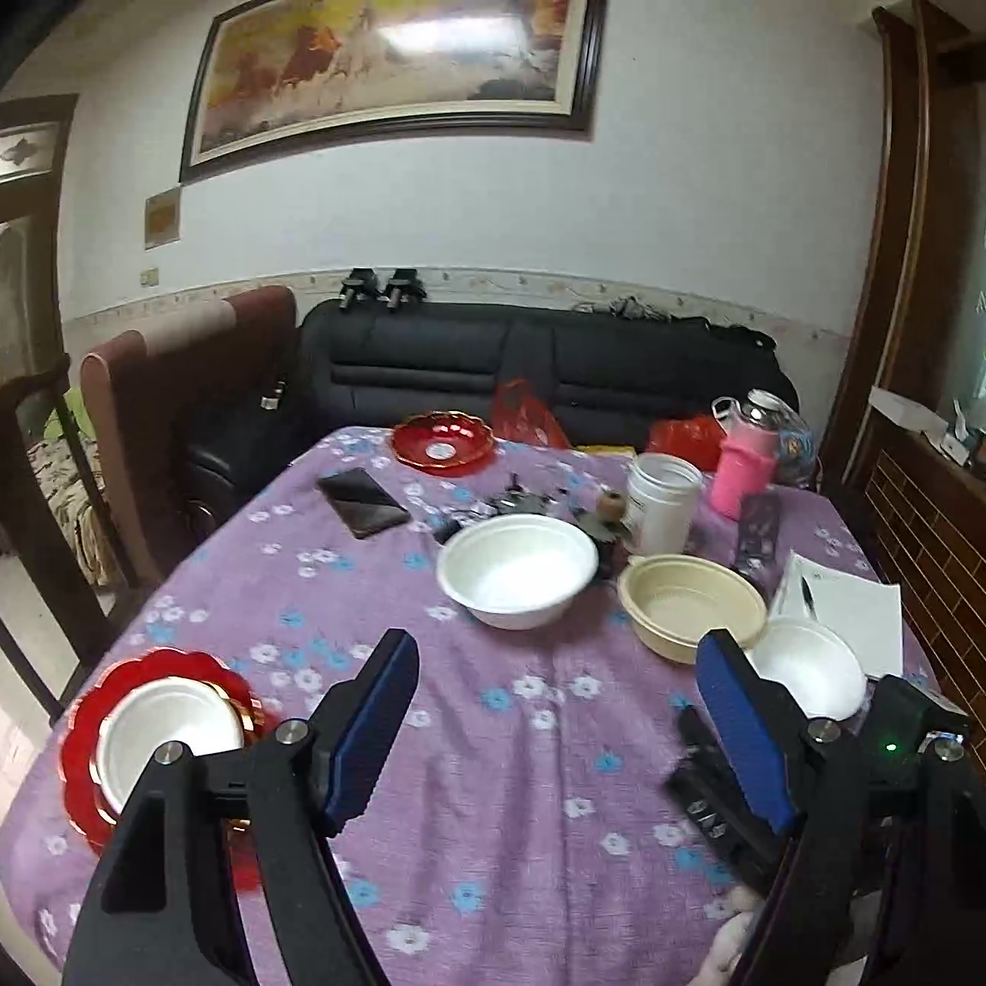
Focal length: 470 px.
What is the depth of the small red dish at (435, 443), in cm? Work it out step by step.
Actual span ≈ 16.7 cm
Edge pixels: (389, 446), (494, 439)
Span in pixels = √((494 − 389)² + (446 − 439)²) = 105 px
Depth = focal length × actual span ÷ span in pixels = 470 × 16.7 ÷ 105 = 74.8 cm
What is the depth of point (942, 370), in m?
1.114
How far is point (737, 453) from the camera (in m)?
0.606
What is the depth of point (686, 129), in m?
1.226
